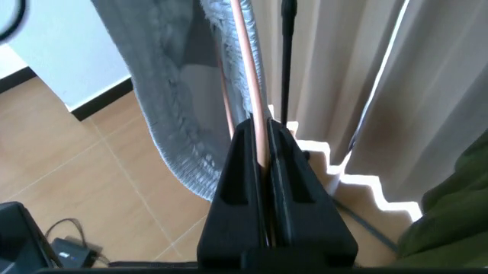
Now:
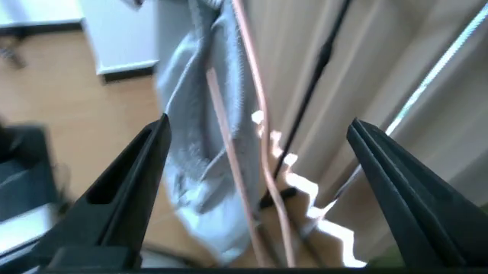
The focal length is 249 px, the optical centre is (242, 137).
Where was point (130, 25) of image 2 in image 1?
[80, 51]
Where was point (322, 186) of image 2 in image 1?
[333, 141]
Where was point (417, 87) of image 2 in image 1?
[401, 6]
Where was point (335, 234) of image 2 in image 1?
[361, 182]
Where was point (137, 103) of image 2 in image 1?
[120, 127]
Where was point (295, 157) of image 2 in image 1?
[295, 123]
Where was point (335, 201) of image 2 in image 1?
[350, 152]
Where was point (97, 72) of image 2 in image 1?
[69, 110]
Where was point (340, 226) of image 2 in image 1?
[363, 175]
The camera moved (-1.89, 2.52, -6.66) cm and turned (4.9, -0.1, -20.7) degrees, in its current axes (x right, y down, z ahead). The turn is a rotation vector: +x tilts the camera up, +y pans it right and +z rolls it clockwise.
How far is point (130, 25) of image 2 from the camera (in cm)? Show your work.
Same point in image 1: (80, 51)
Lens distortion: small
With the camera's turn undone = (80, 51) rotated by (-4.9, 0.1, 20.7) degrees = (122, 25)
Disparity in x = 122 - 130 = -8 px, too small to triangulate
Estimated depth ≈ 155.4 cm
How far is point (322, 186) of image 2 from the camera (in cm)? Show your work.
Same point in image 1: (333, 141)
Lens distortion: small
With the camera's turn undone = (333, 141) rotated by (-4.9, 0.1, 20.7) degrees = (323, 194)
Disparity in y = 194 - 186 = 8 px, too small to triangulate
Estimated depth ≈ 117.9 cm
